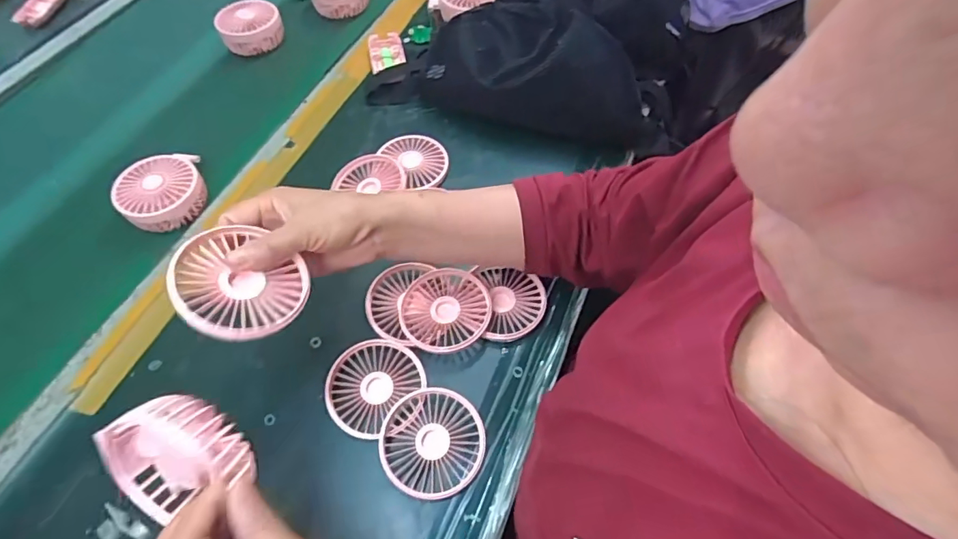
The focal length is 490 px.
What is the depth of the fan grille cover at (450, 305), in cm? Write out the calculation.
Edge pixels: (399, 310), (492, 310)
Physical size ≈ 9.2 cm
Size in the image = 492 − 399 = 93 px
Depth = focal length × physical size / size in the image = 490 × 9.2 / 93 = 48.5 cm
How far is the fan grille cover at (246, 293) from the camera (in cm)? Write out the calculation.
Edge pixels: (166, 282), (310, 282)
Physical size ≈ 10.2 cm
Size in the image = 310 − 166 = 144 px
Depth = focal length × physical size / size in the image = 490 × 10.2 / 144 = 34.7 cm
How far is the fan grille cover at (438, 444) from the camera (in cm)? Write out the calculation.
Edge pixels: (432, 387), (432, 500)
Physical size ≈ 9.8 cm
Size in the image = 500 − 387 = 113 px
Depth = focal length × physical size / size in the image = 490 × 9.8 / 113 = 42.5 cm
